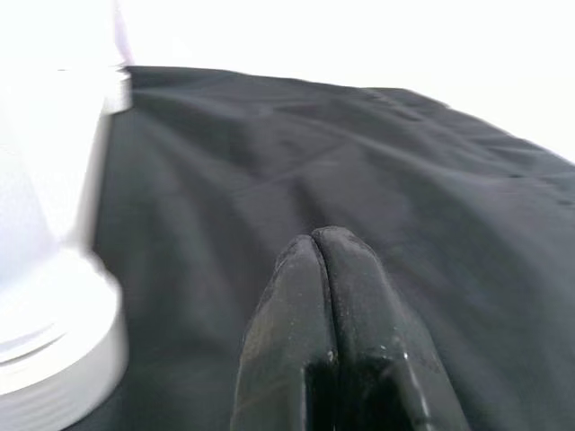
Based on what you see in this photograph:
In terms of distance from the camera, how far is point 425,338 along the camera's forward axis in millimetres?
63

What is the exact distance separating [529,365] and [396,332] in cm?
13.8

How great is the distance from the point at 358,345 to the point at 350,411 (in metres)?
0.011

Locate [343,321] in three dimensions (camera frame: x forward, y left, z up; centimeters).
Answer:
(6.1, -0.9, -1.9)

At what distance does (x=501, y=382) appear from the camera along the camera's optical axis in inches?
5.82

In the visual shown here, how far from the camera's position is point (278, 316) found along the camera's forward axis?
6.3cm

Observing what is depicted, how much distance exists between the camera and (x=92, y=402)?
13.3cm

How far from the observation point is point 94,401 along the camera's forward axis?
0.437 feet

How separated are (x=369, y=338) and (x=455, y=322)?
0.137m

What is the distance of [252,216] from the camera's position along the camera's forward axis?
0.233m

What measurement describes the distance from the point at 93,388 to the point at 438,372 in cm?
12.4

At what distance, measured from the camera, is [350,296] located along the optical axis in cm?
6.4

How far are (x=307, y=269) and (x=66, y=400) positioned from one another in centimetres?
10.6

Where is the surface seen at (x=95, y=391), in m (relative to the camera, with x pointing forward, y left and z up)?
(0.131, 0.070, -0.066)

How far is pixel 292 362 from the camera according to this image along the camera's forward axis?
2.18 inches

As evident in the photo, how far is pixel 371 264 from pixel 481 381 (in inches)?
4.58

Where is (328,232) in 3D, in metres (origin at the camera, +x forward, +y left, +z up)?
(0.090, -0.010, -0.005)

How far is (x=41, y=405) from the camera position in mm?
116
